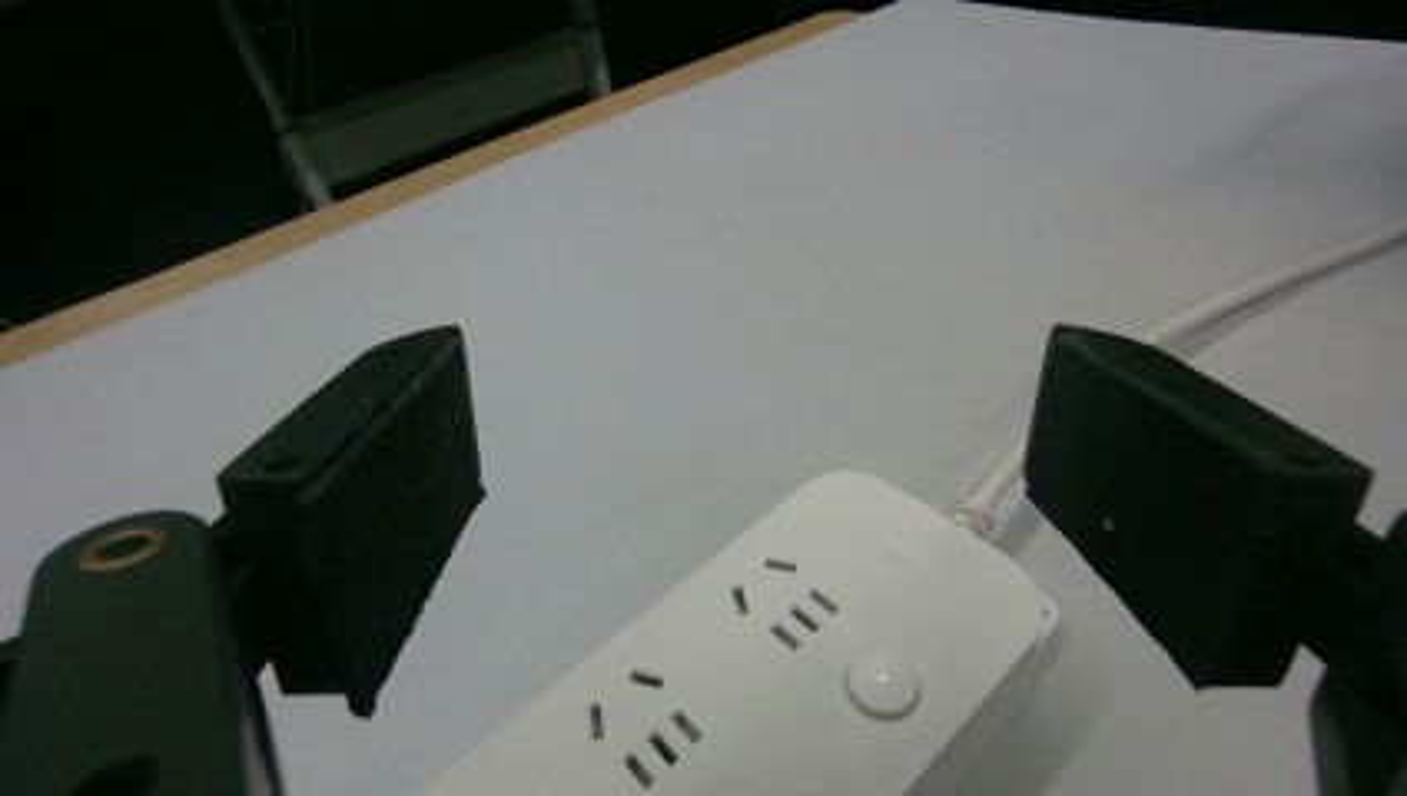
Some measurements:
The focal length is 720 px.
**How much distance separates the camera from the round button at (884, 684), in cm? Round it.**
Around 15cm.

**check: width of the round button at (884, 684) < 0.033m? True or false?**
True

